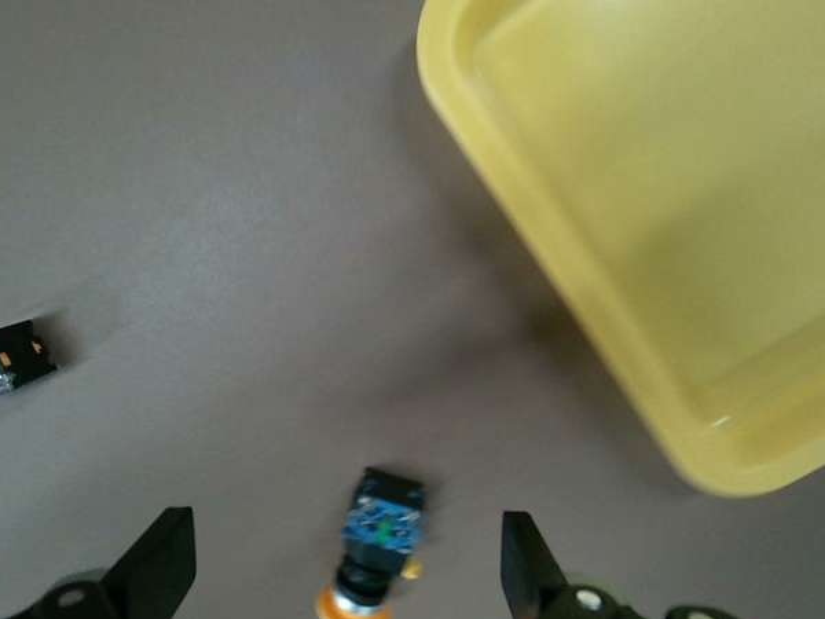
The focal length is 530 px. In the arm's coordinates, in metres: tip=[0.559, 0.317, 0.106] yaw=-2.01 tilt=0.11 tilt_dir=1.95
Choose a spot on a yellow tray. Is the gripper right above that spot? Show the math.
Yellow tray: at (642, 134)
Where the gripper would land: (381, 405)
Offset right in the image ≈ 0.119 m
Offset up in the image ≈ 0.129 m
Image right, in the arm's axes = (cos(yaw), sin(yaw)) = (cos(-2.01), sin(-2.01)) = (-0.425, -0.905)
Image up, in the arm's axes = (-sin(yaw), cos(yaw)) = (0.905, -0.425)
Move = offset right * image right + offset up * image up = 0.119 * (-0.425, -0.905) + 0.129 * (0.905, -0.425) = (0.066, -0.163) m
New position = tip + move = (0.559, 0.317) + (0.066, -0.163) = (0.625, 0.154) m
Distance to move = sqrt(0.066^2 + (-0.163)^2) = 0.176 m
Lined up (within 0.02 m)? 0.176 >= 0.02, so no
